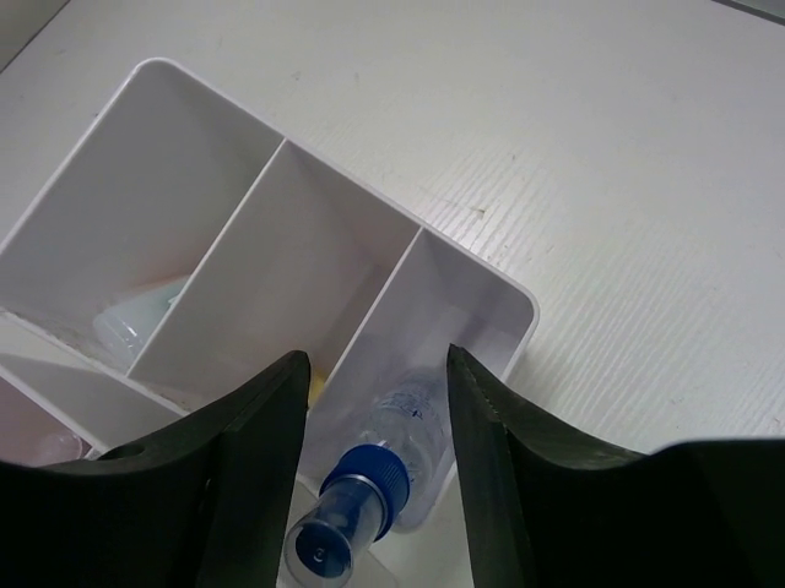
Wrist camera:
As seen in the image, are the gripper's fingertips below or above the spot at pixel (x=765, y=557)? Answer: In the image, the gripper's fingertips are above the spot at pixel (x=765, y=557).
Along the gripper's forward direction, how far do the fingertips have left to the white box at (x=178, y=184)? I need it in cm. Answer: Looks like 6.7 cm.
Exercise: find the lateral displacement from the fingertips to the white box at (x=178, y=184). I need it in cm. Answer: Best guess: 7.5 cm left.
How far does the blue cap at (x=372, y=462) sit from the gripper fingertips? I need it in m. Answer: 0.031 m from the fingertips.
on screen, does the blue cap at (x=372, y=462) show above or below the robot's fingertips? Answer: In the camera image, the blue cap at (x=372, y=462) is below the robot's fingertips.
